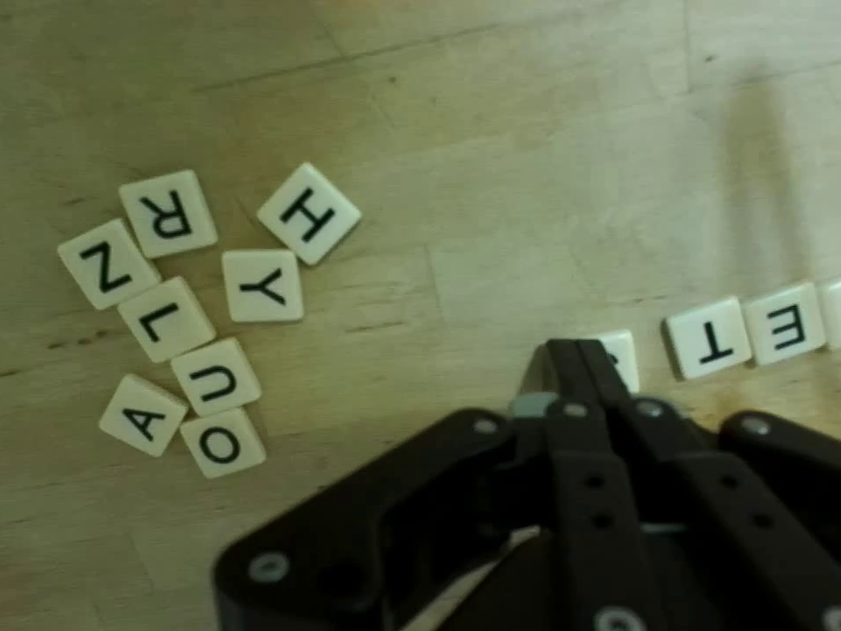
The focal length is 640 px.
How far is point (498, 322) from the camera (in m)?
0.17
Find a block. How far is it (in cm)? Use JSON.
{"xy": [113, 272], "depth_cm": 16.3}
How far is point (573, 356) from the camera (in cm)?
15.5
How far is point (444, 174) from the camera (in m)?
0.16
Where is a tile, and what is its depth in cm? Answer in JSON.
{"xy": [164, 200], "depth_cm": 15.6}
